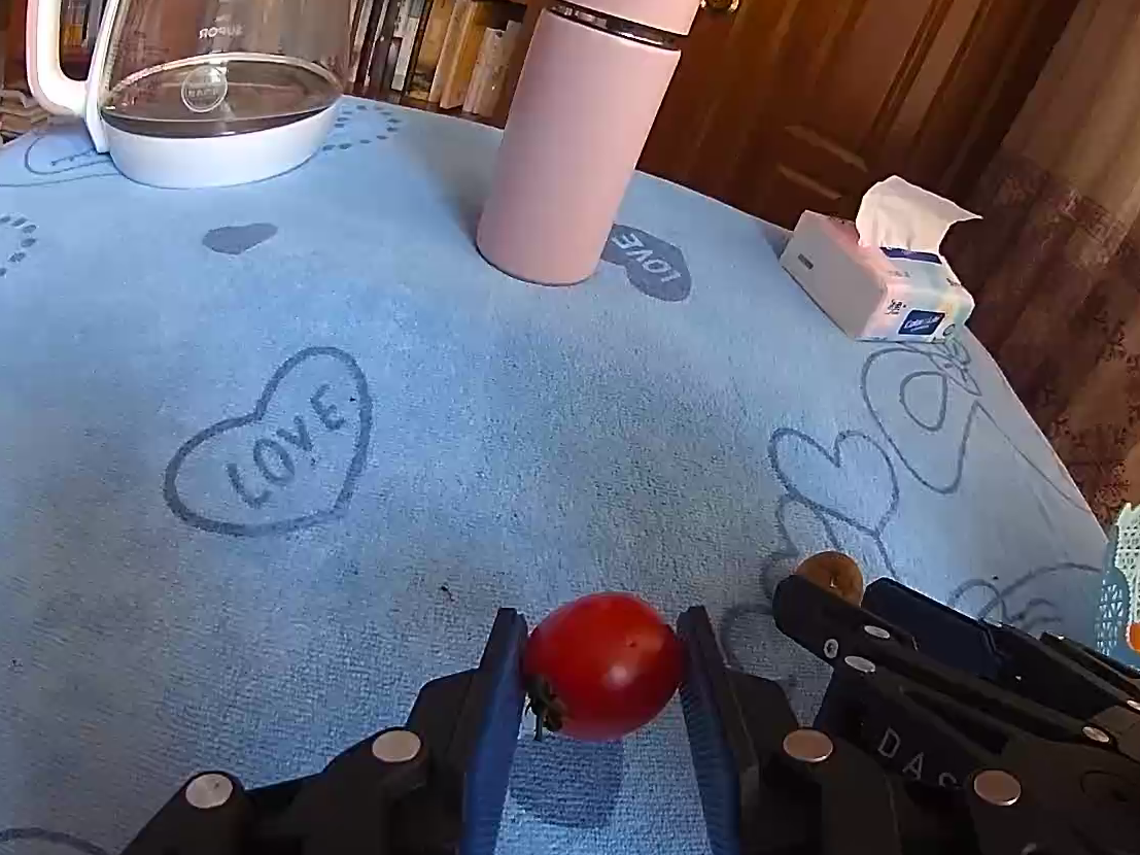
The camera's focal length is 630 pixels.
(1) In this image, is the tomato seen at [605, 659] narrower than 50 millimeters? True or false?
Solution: True
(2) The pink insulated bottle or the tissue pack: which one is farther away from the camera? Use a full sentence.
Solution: Checking the pink insulated bottle against the tissue pack, the farther from the camera turns out to be the tissue pack.
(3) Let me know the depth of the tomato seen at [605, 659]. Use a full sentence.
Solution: The range from the camera to the tomato seen at [605, 659] is 102 millimeters.
